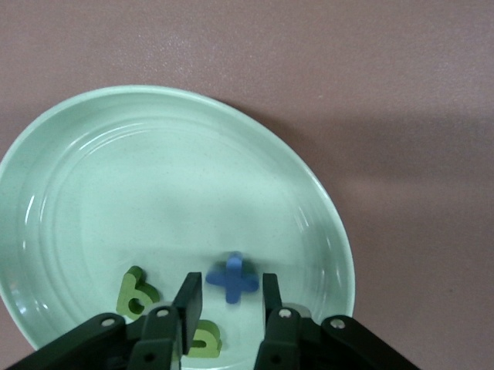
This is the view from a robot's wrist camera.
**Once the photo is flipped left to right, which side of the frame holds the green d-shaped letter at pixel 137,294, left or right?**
right

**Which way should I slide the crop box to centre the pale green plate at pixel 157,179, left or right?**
left

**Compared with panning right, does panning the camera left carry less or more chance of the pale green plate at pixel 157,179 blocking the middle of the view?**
more

